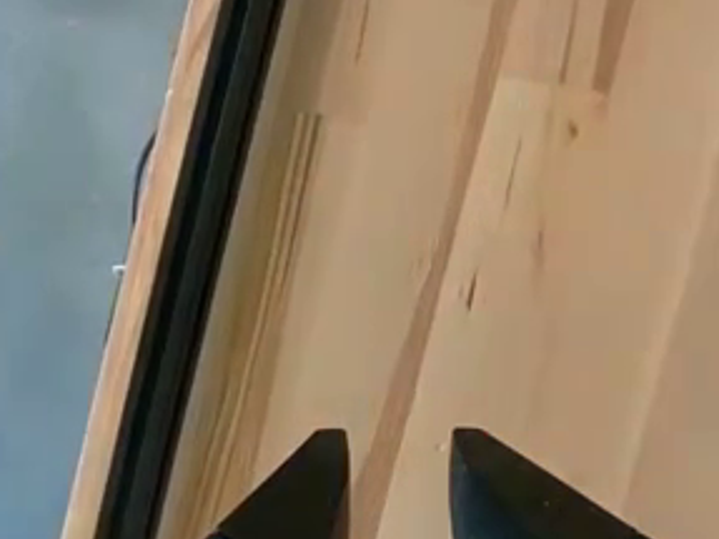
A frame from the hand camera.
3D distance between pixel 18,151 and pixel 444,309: 130.5 centimetres
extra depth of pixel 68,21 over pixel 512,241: 111.5 centimetres
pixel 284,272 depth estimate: 35.3 centimetres
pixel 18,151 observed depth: 144.5 centimetres
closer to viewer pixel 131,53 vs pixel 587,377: Pixel 587,377
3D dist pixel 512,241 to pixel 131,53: 122.1 centimetres
